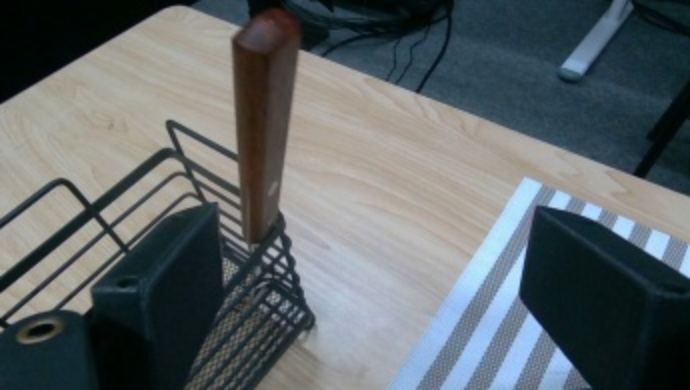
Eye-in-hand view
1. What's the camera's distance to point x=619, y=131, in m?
1.24
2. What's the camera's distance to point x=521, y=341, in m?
0.27
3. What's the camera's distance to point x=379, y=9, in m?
1.64
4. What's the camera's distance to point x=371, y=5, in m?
1.64
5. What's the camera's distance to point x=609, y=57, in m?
1.45
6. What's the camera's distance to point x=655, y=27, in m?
1.54
